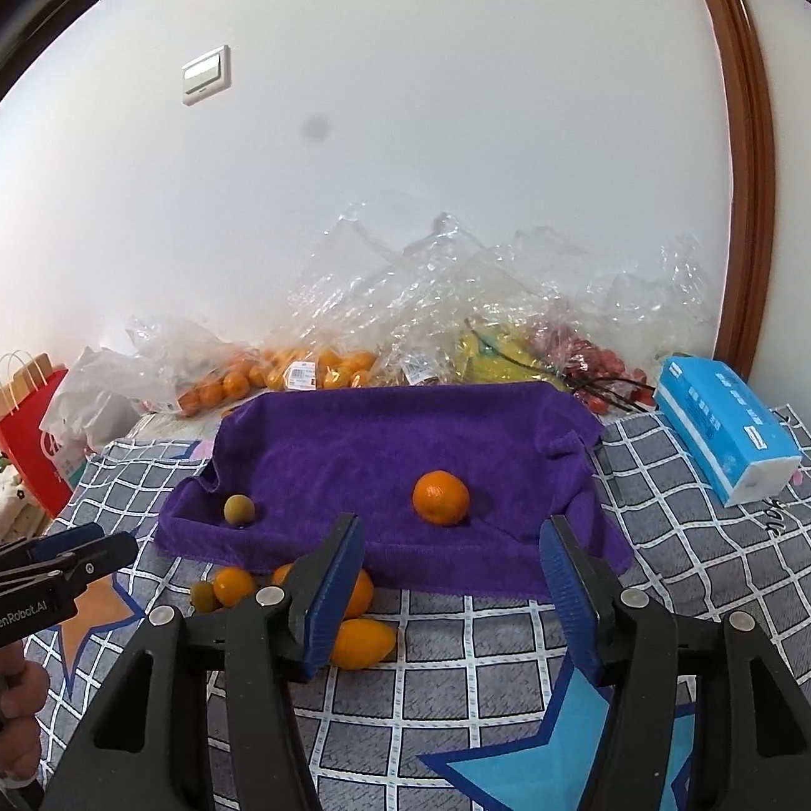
Euclidean distance the round orange located at (439, 494) to the purple towel located at (314, 457)	0.161 m
the round orange located at (439, 494) est. width	0.041 m
camera proximity the round orange located at (439, 494) vs the purple towel located at (314, 457)	the round orange
